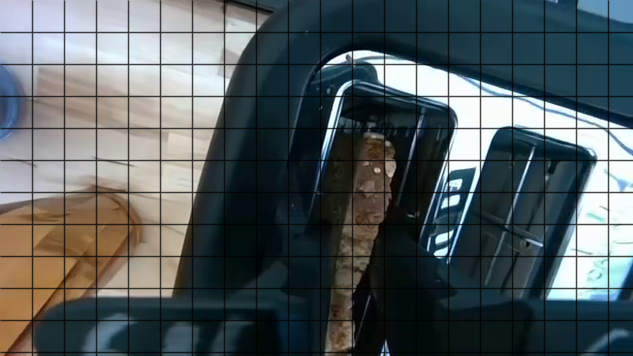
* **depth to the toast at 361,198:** 92 mm.
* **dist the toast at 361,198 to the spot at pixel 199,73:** 173 mm.
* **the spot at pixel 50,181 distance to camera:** 227 mm.
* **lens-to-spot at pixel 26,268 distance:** 134 mm.
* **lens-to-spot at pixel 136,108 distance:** 218 mm.
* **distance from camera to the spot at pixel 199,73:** 215 mm.
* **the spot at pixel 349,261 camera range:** 95 mm.
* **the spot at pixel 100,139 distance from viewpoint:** 222 mm.
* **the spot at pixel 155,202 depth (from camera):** 233 mm.
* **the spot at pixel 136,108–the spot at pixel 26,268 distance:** 121 mm.
